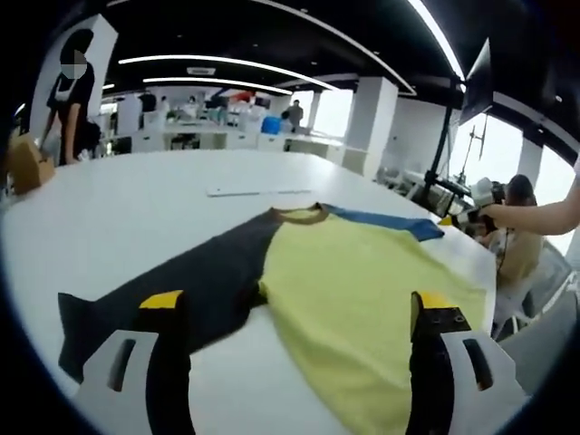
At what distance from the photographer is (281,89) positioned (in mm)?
5991

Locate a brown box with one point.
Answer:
(23, 163)

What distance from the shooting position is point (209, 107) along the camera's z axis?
4.882 m

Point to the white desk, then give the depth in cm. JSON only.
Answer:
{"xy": [136, 208], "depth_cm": 28.6}

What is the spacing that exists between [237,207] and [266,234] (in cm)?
11.4

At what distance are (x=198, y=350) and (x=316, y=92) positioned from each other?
22.977 ft

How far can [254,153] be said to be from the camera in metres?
0.923

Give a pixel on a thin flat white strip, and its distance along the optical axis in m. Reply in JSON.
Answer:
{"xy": [258, 191], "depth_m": 0.475}

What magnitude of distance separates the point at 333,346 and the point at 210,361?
115mm

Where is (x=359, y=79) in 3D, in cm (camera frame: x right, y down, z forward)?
(153.4, -336.3, 382.5)

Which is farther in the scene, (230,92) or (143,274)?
(230,92)

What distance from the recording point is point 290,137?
2617 mm

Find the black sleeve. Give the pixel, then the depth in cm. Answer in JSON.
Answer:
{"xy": [210, 283], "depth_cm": 19.7}

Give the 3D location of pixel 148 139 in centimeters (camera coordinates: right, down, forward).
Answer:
(-162.6, -79.9, 149.9)

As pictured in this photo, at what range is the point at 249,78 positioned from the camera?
210.52 inches

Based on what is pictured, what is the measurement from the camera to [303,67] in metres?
4.223

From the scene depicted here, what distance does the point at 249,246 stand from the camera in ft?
0.906

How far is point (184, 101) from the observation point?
466.7 cm

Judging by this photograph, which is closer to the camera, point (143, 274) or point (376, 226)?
point (143, 274)

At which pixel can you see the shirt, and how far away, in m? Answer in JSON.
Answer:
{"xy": [344, 281], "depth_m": 0.245}

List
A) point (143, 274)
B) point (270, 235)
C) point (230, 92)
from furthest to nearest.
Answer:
1. point (230, 92)
2. point (270, 235)
3. point (143, 274)

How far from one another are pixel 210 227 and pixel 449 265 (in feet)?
1.601
